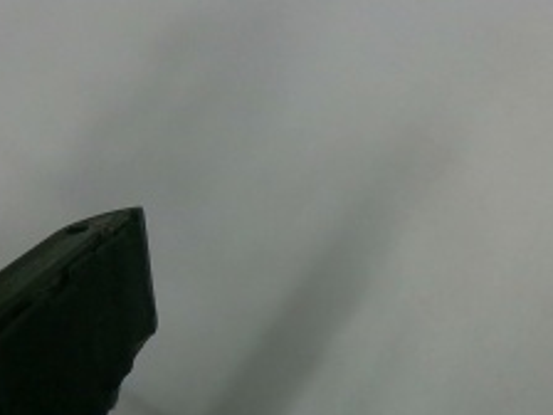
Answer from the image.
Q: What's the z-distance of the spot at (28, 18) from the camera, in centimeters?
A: 23.8 cm
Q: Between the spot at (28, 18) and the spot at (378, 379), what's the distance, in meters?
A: 0.203 m
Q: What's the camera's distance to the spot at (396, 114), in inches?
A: 8.7 in
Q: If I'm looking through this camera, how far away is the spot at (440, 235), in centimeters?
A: 21.2 cm
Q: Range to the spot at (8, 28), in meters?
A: 0.237 m
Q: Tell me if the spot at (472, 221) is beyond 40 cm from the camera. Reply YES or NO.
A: NO
